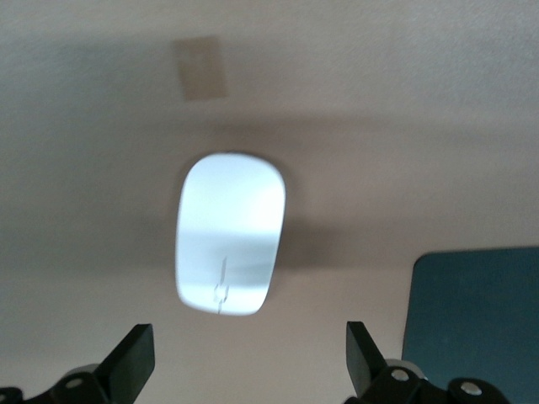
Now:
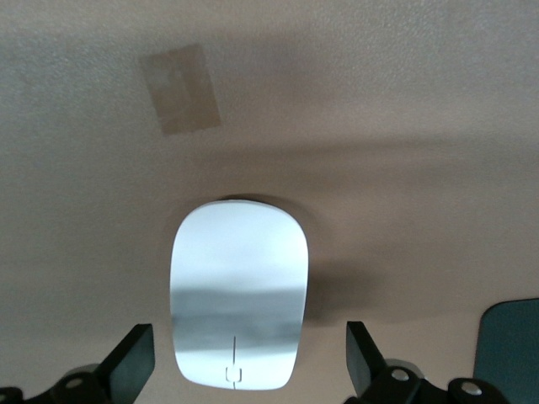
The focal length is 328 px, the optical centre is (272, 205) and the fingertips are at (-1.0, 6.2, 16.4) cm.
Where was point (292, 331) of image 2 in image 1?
[266, 270]
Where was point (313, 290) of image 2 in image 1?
[286, 237]
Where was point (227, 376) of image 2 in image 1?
[215, 295]
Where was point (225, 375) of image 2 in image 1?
[213, 295]
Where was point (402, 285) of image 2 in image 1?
[355, 236]
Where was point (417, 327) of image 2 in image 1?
[365, 271]
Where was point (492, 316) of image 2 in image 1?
[422, 263]
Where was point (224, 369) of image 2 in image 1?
[213, 290]
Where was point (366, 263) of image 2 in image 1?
[329, 216]
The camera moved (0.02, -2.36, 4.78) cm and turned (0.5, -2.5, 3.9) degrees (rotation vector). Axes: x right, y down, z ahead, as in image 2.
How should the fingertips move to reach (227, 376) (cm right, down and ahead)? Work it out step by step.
Same point in image 1: (215, 295)
Lens distortion: small
Corrected for the turn = (215, 295) rotated by (-0.5, 2.5, -3.9) degrees = (236, 301)
Shift in y = 301 - 376 = -75 px
Pixels from centre = 301 - 205 = 96 px
Depth = (focal length * move down - pixels from centre * move ahead) / shift = (328 * (-2.36) - 96 * 4.78) / (-75) = (-774.08 - 458.88) / (-75) = -1232.96 / (-75) = 16.4 cm
Right of the camera = (x - centre x) * depth / focal length = (227 - 272) * 16.4 / 328 = -2.2 cm
Down from the camera = (y - centre y) * depth / focal length = (376 - 205) * 16.4 / 328 = 8.5 cm
Offset = (right, down, depth) - fingertips = (-2.2, 8.5, 16.4) - (-1.0, 6.2, 16.4) = (-1.2, 2.3, 0.0) cm
Between the fingers? no
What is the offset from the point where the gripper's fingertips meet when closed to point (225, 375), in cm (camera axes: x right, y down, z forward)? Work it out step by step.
Same point in image 1: (213, 295)
Lens distortion: small
Corrected for the turn = (213, 295) rotated by (-0.5, 2.5, -3.9) degrees = (234, 301)
Shift in y = 301 - 375 = -74 px
Pixels from centre = 301 - 205 = 96 px
Depth = (focal length * move down - pixels from centre * move ahead) / shift = (328 * (-2.36) - 96 * 4.78) / (-74) = (-774.08 - 458.88) / (-74) = -1232.96 / (-74) = 16.7 cm
Right of the camera = (x - centre x) * depth / focal length = (225 - 272) * 16.7 / 328 = -2.4 cm
Down from the camera = (y - centre y) * depth / focal length = (375 - 205) * 16.7 / 328 = 8.7 cm
Offset = (right, down, depth) - fingertips = (-2.4, 8.7, 16.7) - (-1.0, 6.2, 16.4) = (-1.4, 2.5, 0.3) cm
Between the fingers? no
